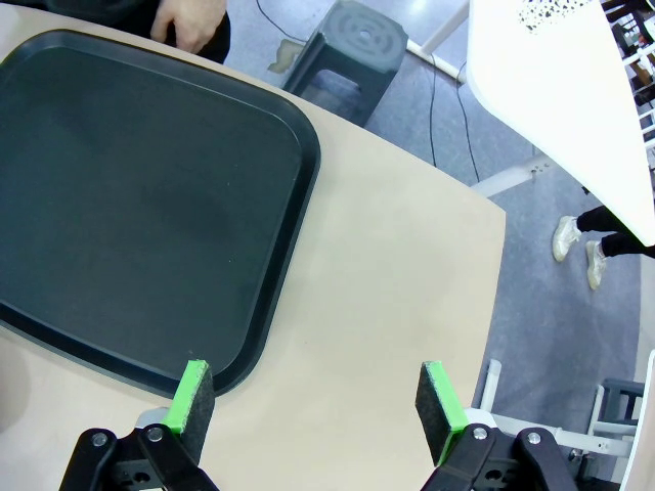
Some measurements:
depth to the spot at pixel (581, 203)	69.9 in
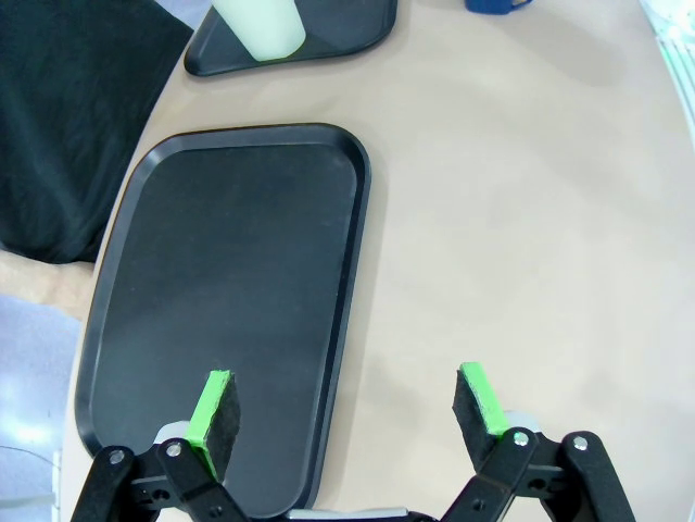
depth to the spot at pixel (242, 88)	15.4 in
